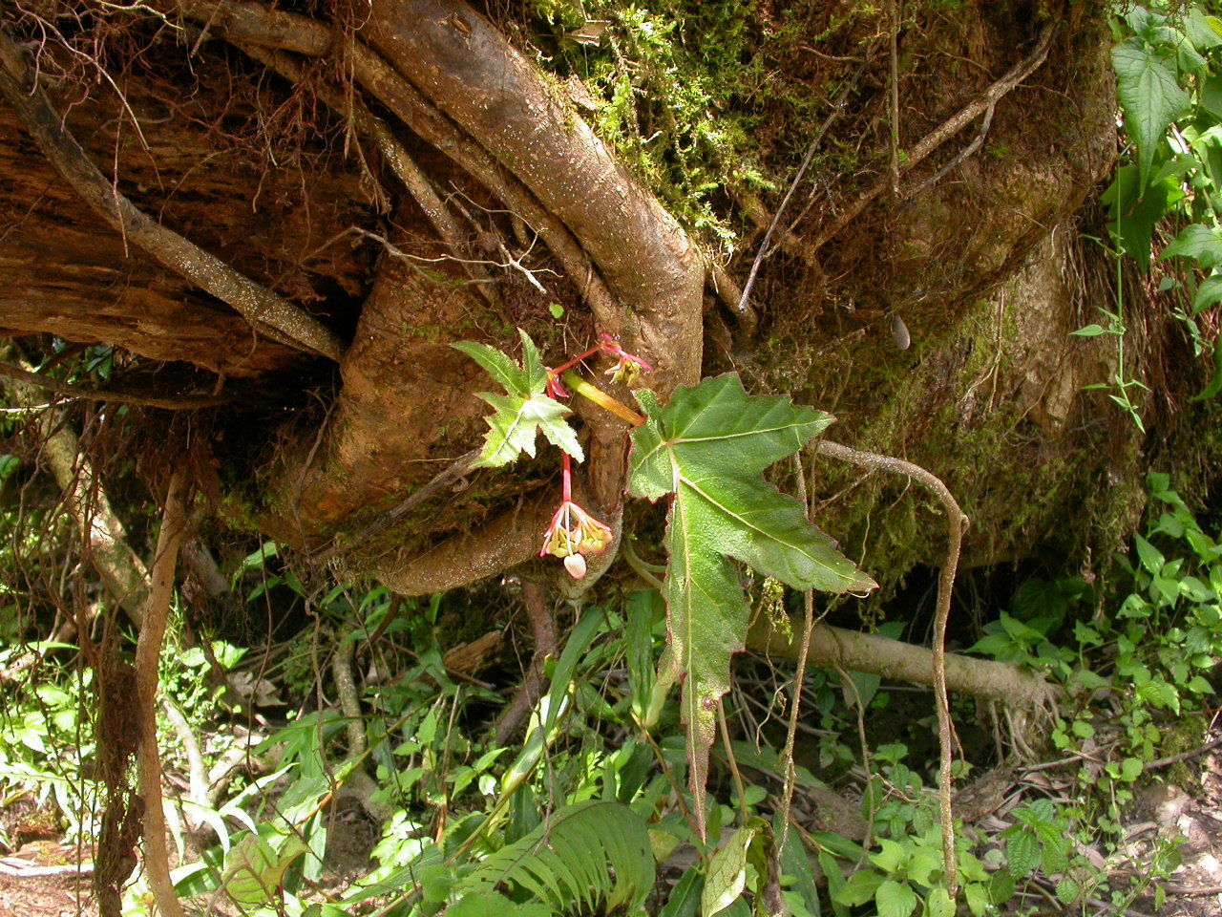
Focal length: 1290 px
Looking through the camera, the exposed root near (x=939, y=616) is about 98cm away.
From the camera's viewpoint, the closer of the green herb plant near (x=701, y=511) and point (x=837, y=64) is the green herb plant near (x=701, y=511).
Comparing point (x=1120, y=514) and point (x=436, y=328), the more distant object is point (x=1120, y=514).
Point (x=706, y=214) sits 90cm from the camera.
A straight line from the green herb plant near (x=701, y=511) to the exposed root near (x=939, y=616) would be 29cm long.
